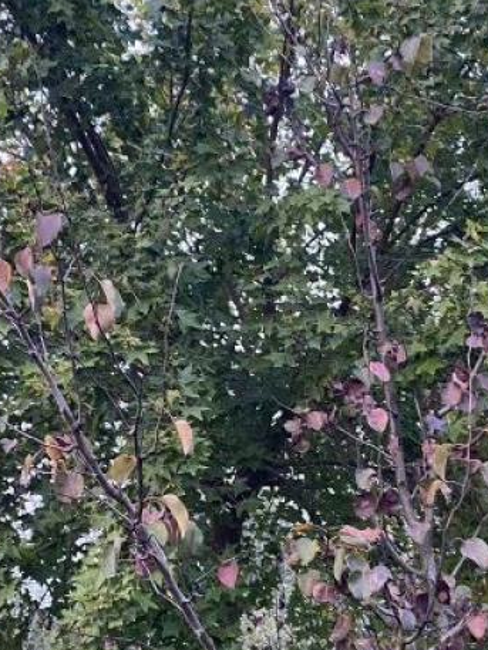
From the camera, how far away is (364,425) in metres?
3.34

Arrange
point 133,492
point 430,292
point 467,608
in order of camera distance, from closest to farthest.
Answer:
point 467,608
point 133,492
point 430,292

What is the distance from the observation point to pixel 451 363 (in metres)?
3.25

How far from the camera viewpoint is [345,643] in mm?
2193

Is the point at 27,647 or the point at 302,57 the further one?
the point at 27,647

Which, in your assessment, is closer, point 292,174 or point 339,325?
point 339,325

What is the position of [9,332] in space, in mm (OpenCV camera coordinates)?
(-753, 30, 2820)

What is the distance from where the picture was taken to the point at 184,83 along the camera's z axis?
3.76m

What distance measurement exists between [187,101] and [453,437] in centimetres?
202

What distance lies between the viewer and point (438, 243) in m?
4.03

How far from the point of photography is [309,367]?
11.5ft

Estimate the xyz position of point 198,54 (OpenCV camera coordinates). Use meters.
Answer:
(-0.19, -1.09, 3.78)

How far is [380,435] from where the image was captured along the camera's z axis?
331 centimetres

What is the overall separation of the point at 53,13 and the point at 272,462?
2038 mm

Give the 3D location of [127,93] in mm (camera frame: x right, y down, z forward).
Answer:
(-491, -959, 3855)

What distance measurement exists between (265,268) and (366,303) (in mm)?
428

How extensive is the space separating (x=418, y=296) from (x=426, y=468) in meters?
0.81

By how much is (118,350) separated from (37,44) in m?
1.52

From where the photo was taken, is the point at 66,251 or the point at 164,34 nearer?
the point at 66,251

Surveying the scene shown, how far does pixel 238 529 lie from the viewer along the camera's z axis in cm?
403

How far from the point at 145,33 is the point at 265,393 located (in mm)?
1685

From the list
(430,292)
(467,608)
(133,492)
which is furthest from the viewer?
(430,292)

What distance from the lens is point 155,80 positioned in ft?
12.7
